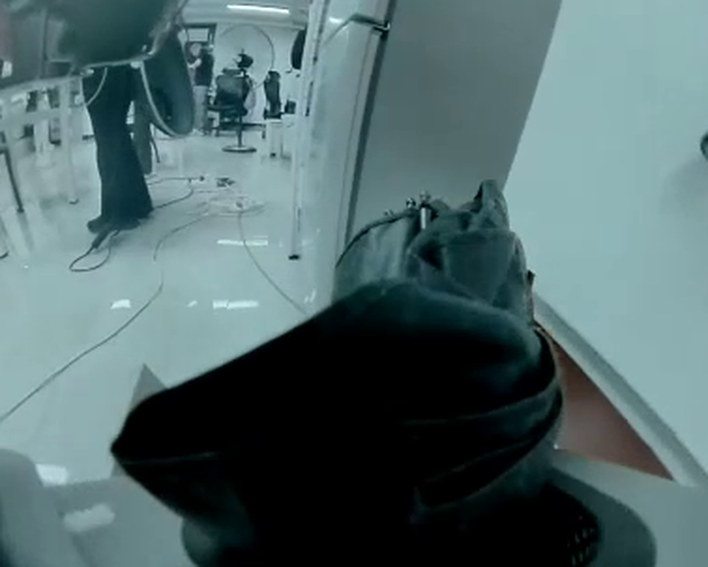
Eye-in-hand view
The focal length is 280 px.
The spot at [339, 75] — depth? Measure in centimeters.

About 40.9 cm

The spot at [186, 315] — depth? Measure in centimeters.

About 83.9 cm

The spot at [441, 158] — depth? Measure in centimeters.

About 51.1 cm

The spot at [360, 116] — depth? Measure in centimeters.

About 44.2 cm

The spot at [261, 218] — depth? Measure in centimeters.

About 145.0 cm

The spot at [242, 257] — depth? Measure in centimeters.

About 112.3 cm

